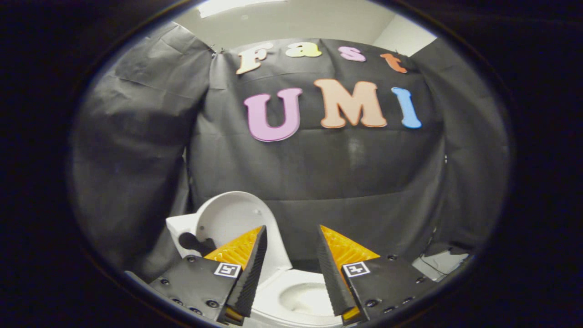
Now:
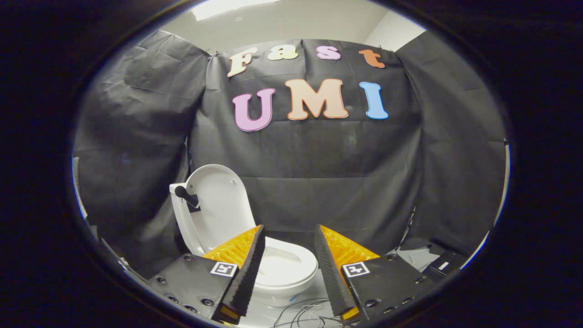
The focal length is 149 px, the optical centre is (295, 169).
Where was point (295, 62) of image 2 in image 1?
[320, 60]
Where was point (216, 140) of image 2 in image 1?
[223, 153]
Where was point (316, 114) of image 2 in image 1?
[354, 121]
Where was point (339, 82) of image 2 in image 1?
[373, 85]
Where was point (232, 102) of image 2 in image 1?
[243, 104]
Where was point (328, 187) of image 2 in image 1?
[368, 206]
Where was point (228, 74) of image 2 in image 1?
[238, 71]
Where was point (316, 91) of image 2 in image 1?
[351, 94]
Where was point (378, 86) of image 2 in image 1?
[408, 93]
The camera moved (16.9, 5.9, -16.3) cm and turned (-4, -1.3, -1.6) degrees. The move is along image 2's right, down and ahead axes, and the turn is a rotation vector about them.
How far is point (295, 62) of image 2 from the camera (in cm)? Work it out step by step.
In image 1: (320, 60)
Lens distortion: too large to triangulate
Depth by eye ~ 71.6 cm
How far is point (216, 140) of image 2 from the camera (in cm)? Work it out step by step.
In image 1: (223, 153)
Lens distortion: too large to triangulate
Depth by eye ~ 84.1 cm
